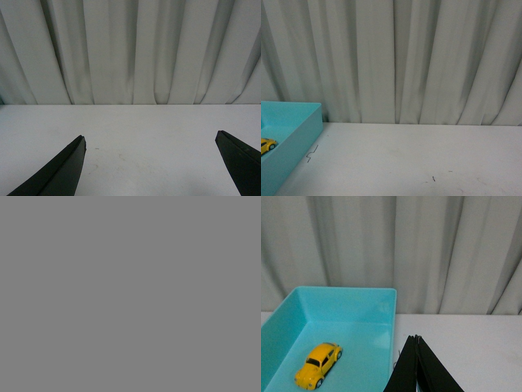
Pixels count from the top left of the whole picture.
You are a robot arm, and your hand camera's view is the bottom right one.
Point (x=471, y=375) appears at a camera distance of 414 mm.
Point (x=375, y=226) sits 438 mm from the camera.
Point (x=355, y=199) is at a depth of 404 mm.
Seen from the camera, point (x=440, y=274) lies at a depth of 506 mm.
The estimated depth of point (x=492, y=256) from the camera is 459 mm.
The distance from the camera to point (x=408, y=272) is 497 mm.
